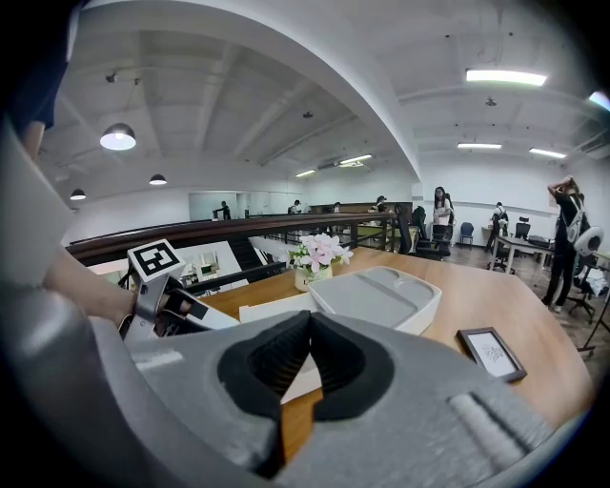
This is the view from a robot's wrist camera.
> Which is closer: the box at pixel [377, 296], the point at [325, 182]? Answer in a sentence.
The box at pixel [377, 296] is closer to the camera.
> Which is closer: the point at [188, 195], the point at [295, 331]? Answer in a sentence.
The point at [295, 331] is closer to the camera.
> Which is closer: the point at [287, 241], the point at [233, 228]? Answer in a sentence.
The point at [233, 228] is closer to the camera.
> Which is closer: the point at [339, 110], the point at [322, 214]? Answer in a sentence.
The point at [322, 214] is closer to the camera.
